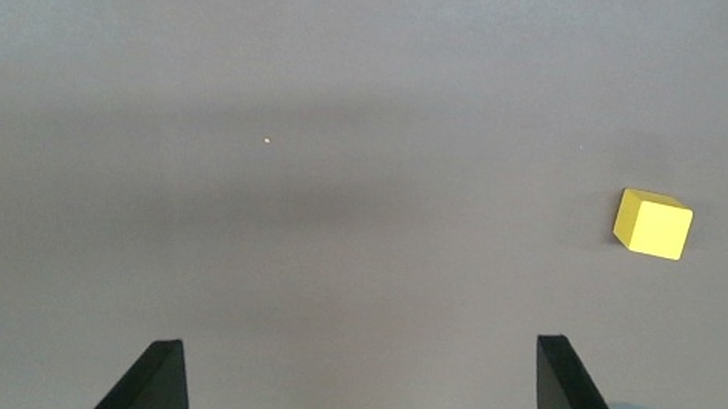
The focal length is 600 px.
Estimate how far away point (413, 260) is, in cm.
61.4
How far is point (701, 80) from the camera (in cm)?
57.3
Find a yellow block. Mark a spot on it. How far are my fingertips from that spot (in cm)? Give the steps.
Where the fingertips would meet: pixel (361, 348), depth ≈ 16.4 cm
Yellow block: pixel (654, 222), depth ≈ 55.3 cm
Ahead = object depth − fingertip depth = 55.3 − 16.4 = 38.9 cm
Right of the fingertips ≈ 24.7 cm
Down from the fingertips ≈ 2.5 cm
Total distance = √(ahead² + right² + down²) = √(38.9² + 24.7² + 2.5²) = 46.1 cm
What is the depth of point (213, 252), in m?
0.620
